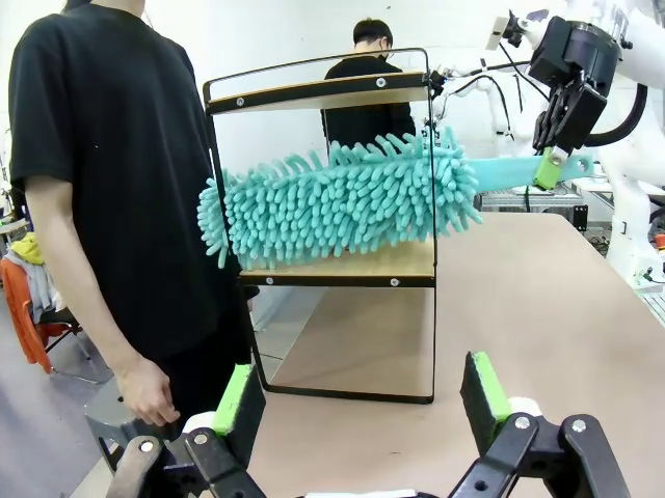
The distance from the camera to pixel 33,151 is 12.9 inches.
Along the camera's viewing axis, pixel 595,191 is 65.9 inches out.
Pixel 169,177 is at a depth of 20.3 inches.
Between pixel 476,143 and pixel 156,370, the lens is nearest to pixel 156,370.
